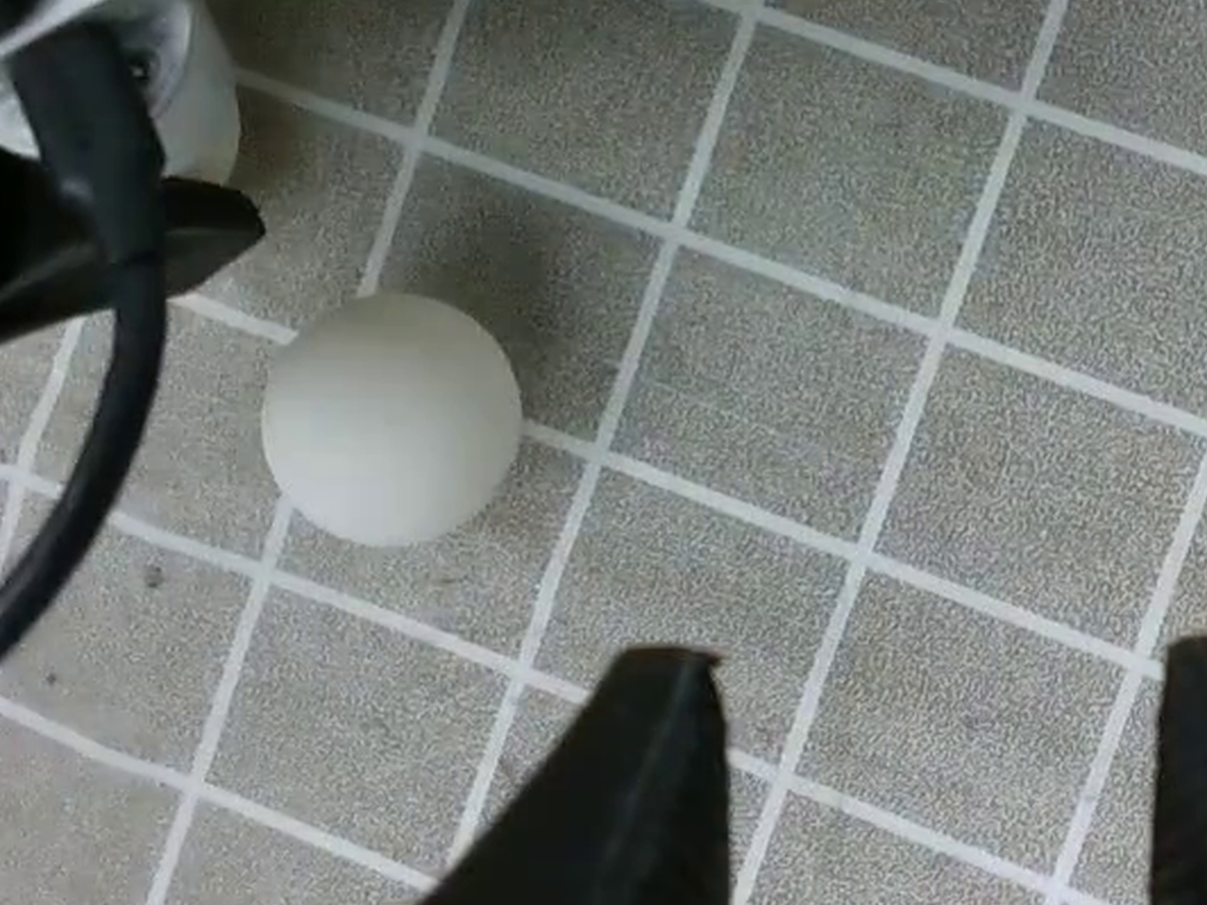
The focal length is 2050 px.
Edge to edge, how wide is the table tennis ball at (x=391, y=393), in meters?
0.040
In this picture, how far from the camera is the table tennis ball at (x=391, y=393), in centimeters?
32.8
